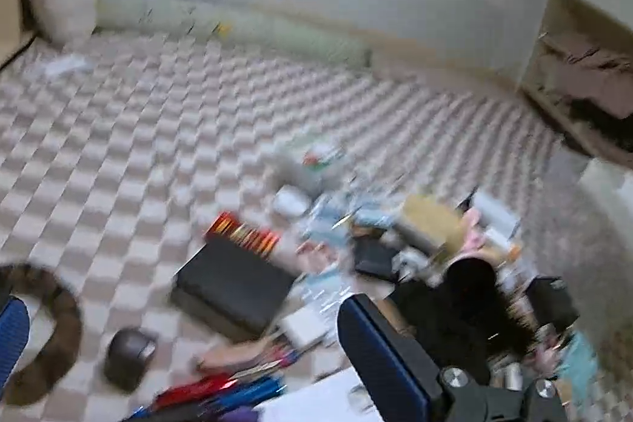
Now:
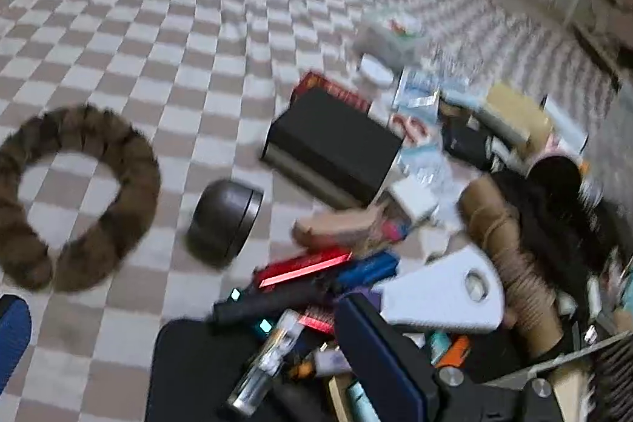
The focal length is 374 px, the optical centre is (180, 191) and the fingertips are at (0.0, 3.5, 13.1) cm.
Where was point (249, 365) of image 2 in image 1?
out of view
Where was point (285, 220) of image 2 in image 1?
[186, 353]
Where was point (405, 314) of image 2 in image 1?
out of view
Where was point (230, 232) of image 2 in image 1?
[130, 370]
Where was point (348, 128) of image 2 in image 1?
[243, 275]
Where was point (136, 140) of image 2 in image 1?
[63, 294]
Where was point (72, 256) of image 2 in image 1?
[16, 382]
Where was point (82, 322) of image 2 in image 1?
out of view
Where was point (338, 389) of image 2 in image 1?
out of view
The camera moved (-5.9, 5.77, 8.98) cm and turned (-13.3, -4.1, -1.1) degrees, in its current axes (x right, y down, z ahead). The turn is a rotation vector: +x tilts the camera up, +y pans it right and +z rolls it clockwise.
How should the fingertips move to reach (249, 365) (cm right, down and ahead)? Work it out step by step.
Same point in image 1: out of view, so can't triangulate
Estimated depth: about 22.0 cm
Right of the camera: about 4.4 cm
Down from the camera: about 11.2 cm
Offset = (right, down, depth) - fingertips = (4.4, 11.2, 22.0) - (0.0, 3.5, 13.1) = (4.4, 7.7, 8.9) cm
Between the fingers? no
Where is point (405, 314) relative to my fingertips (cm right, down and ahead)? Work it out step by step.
Same point in image 1: out of view, so can't triangulate
Estimated depth: about 24.7 cm
Right of the camera: about 17.9 cm
Down from the camera: about 9.8 cm
Offset = (right, down, depth) - fingertips = (17.9, 9.8, 24.7) - (0.0, 3.5, 13.1) = (17.9, 6.3, 11.6) cm
Between the fingers? no
